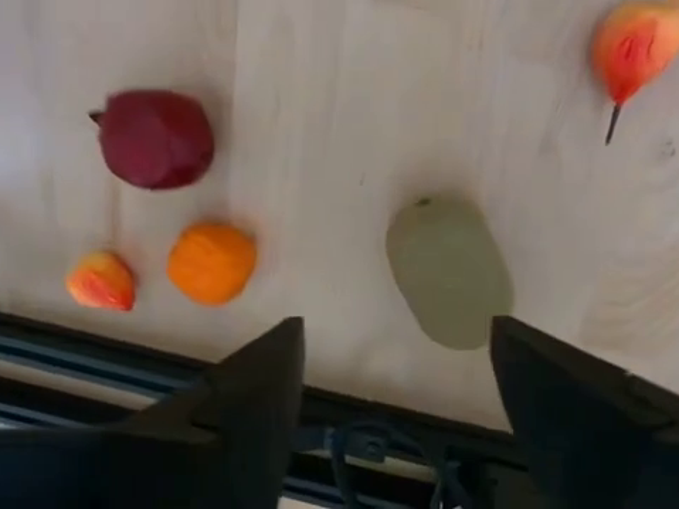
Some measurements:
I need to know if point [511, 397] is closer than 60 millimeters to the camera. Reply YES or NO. NO.
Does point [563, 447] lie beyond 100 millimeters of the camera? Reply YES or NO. NO.
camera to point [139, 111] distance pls 193 millimeters.
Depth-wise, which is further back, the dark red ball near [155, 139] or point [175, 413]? The dark red ball near [155, 139].
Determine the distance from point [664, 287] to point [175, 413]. 234 millimeters.
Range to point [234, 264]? 225 millimeters.
